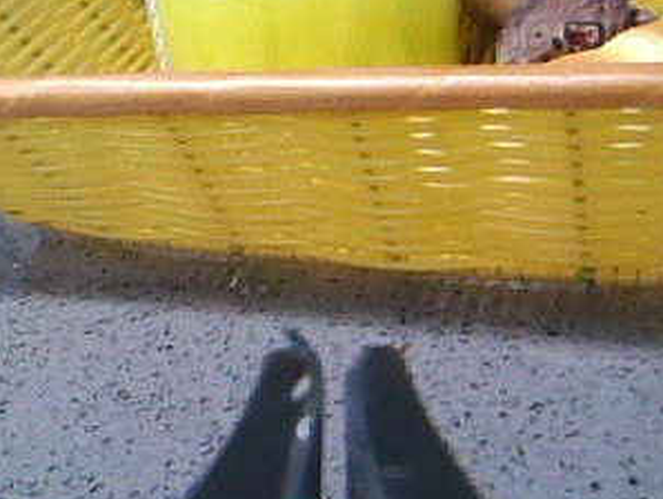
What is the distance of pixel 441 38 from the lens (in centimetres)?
36.1

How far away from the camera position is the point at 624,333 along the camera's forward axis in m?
0.257

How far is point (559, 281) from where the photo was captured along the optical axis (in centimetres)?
27.7

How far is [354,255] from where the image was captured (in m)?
0.277

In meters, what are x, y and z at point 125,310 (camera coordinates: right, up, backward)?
(-0.054, -0.016, -0.290)

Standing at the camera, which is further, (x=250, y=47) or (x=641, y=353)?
(x=250, y=47)

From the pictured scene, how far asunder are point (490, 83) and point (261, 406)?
0.413ft

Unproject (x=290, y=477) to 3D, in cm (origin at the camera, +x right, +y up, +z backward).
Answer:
(-0.3, -1.8, -8.7)

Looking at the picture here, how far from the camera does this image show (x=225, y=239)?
0.286 m

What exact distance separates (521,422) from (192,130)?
96mm

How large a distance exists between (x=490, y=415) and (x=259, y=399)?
0.483 ft

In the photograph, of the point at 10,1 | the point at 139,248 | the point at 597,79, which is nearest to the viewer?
the point at 597,79

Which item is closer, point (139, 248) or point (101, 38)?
point (139, 248)

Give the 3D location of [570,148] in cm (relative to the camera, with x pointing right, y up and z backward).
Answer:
(4.8, 2.0, -21.9)

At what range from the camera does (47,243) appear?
0.324 meters

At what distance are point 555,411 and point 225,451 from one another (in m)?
0.158

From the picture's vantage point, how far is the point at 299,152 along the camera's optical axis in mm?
242

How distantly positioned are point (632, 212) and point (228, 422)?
100mm

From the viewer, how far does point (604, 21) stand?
33.8 centimetres

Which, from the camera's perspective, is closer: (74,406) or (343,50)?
(74,406)

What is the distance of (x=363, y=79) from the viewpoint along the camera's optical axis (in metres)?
0.218

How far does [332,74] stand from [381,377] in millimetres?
127

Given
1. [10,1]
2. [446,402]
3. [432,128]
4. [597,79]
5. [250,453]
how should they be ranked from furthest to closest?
[10,1] > [446,402] > [432,128] > [597,79] > [250,453]
